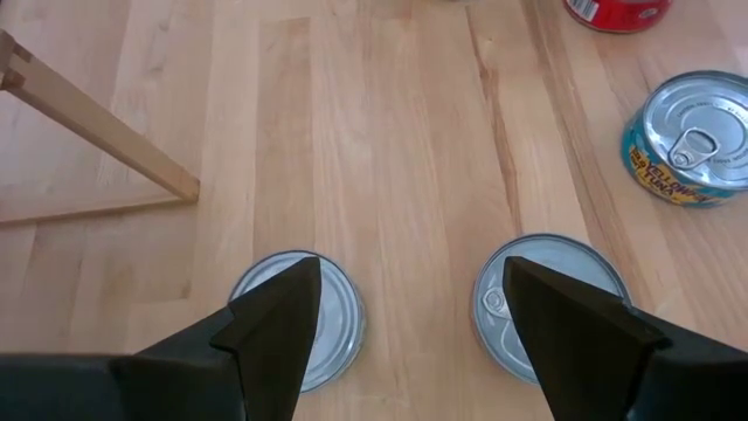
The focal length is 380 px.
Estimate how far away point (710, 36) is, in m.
0.292
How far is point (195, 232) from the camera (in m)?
0.288
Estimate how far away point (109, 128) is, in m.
0.215
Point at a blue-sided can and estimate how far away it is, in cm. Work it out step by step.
Pixel: (684, 151)
Opposite edges: (684, 74), (684, 205)
Size in pixels = 205 - 74 = 131 px
Real size ≈ 8.7 cm
Depth = focal length × real size / size in pixels = 380 × 8.7 / 131 = 25.2 cm
